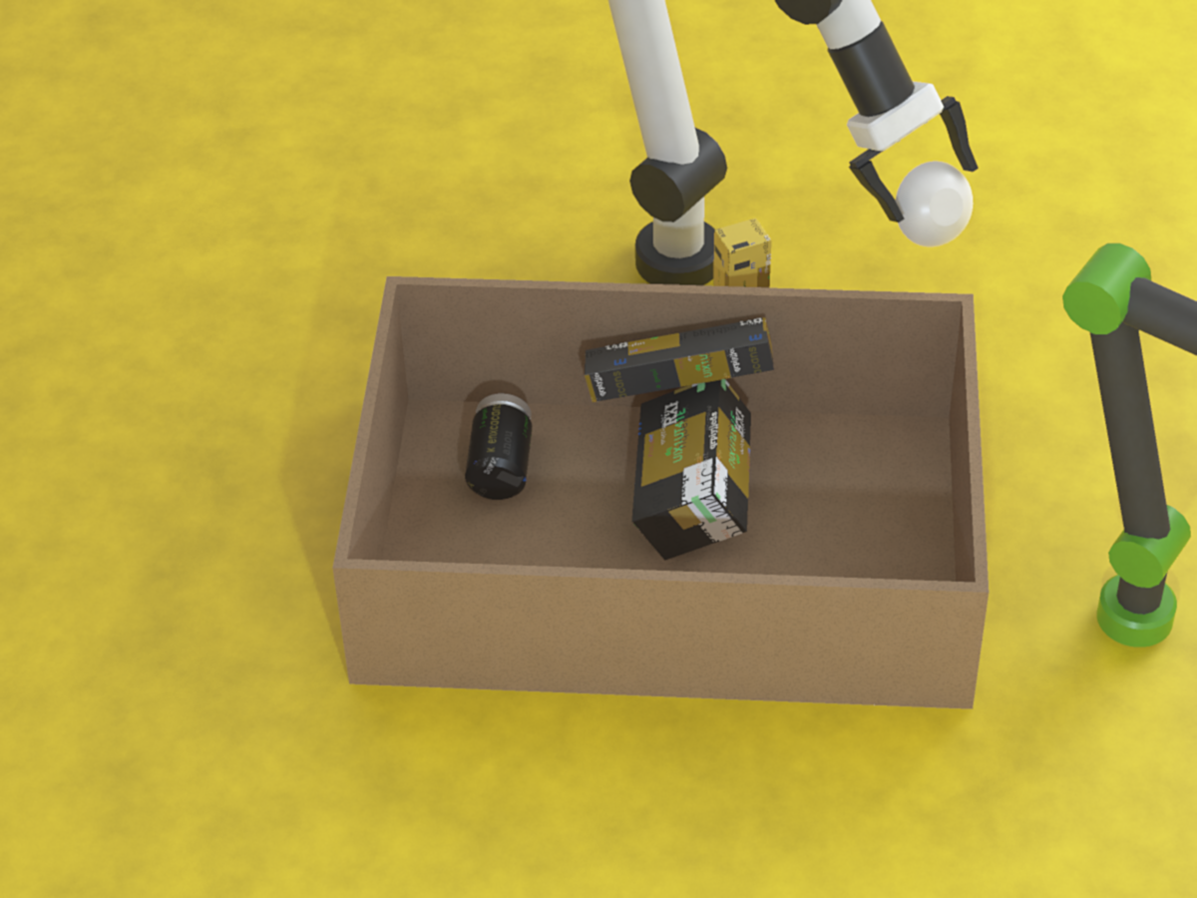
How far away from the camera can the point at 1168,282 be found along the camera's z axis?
2841mm

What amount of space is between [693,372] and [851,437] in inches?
8.03

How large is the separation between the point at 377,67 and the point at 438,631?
99.0 centimetres

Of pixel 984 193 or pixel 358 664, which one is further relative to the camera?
pixel 984 193

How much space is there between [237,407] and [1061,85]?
3.575 feet

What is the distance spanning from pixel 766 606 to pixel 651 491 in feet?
0.803

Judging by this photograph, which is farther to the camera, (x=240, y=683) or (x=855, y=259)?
(x=855, y=259)

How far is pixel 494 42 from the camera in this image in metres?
3.173

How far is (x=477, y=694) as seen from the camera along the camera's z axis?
96.59 inches

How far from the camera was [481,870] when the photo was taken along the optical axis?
7.586 feet

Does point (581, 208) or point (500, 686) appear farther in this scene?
point (581, 208)

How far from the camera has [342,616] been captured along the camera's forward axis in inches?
94.20

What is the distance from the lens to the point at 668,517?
8.257 feet

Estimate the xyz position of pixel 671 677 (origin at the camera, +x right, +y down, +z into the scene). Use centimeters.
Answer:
(7.0, 21.8, 242.6)

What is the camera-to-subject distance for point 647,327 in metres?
2.633

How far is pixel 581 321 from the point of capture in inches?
103.65

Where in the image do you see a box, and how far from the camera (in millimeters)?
(678,359), 2576 millimeters

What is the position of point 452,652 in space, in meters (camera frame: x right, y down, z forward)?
(-0.139, 0.193, 2.420)
